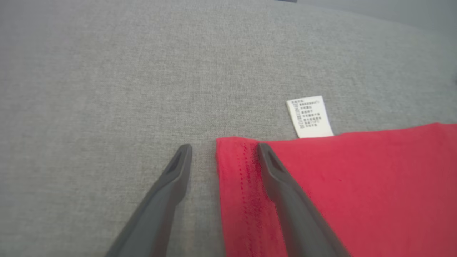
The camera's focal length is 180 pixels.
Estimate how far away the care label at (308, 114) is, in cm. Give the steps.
Physical size ≈ 3.0 cm
Endpoints: (303, 97), (315, 137)
Size in pixels = √((315 − 303)² + (137 − 97)²) = 42 px
Distance = focal length × physical size / size in pixels = 180 × 3.0 / 42 = 12.9 cm
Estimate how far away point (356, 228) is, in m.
0.092
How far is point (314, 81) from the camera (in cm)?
13.8
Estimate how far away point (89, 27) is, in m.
0.139
